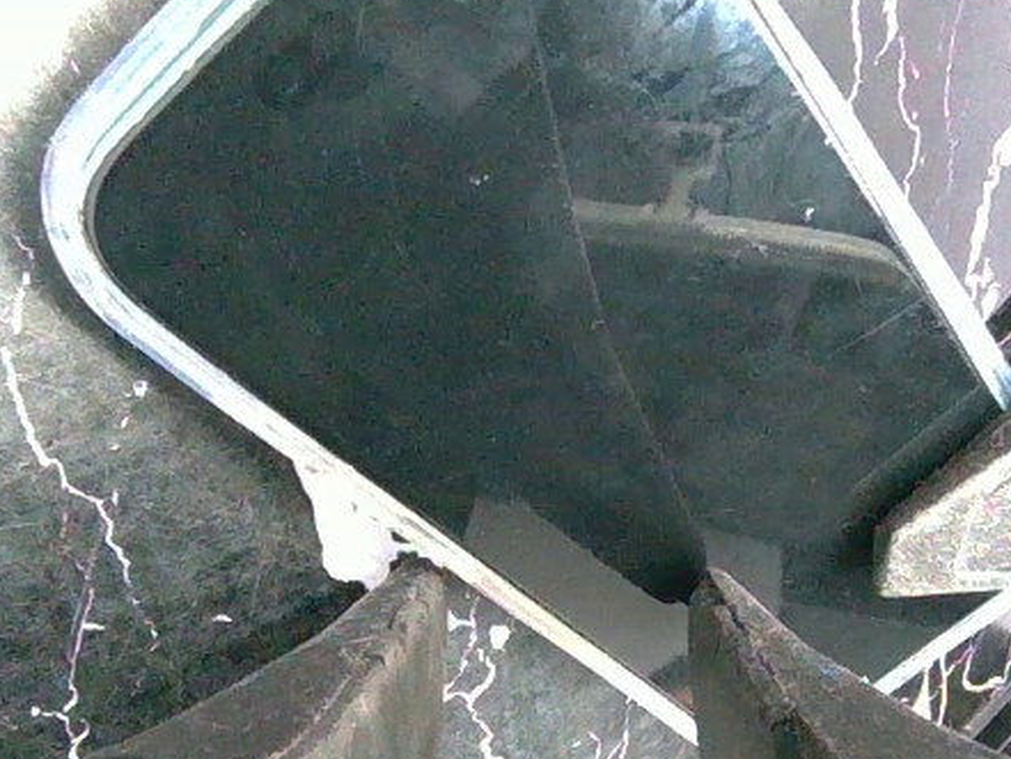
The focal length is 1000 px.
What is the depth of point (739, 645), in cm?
10.9
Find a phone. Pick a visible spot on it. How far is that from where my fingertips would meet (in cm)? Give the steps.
Where the fingertips would meet: pixel (562, 589), depth ≈ 14.9 cm
Phone: pixel (457, 207), depth ≈ 11.1 cm
Ahead = object depth - fingertip depth = 11.1 - 14.9 = -3.8 cm
Right of the fingertips ≈ -1.1 cm
Down from the fingertips ≈ -4.7 cm
Straight-line distance = sqrt(ahead^2 + right^2 + down^2) = sqrt((-3.8)^2 + (-1.1)^2 + (-4.7)^2) = 6.1 cm
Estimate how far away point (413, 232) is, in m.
0.111
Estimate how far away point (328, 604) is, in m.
0.142
